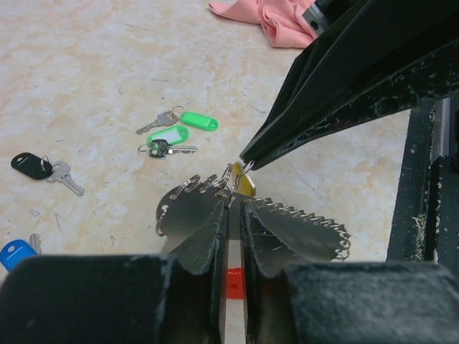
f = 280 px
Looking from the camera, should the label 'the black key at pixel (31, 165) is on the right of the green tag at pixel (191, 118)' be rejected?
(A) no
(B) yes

B

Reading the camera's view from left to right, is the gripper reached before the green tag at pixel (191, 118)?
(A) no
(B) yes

A

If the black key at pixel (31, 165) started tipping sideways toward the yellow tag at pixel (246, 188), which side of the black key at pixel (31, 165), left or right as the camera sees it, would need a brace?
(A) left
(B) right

B

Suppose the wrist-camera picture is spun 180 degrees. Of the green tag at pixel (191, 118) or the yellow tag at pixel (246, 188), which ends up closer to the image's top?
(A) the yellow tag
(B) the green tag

A

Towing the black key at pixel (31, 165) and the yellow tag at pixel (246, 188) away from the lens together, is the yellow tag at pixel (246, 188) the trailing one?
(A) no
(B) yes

B

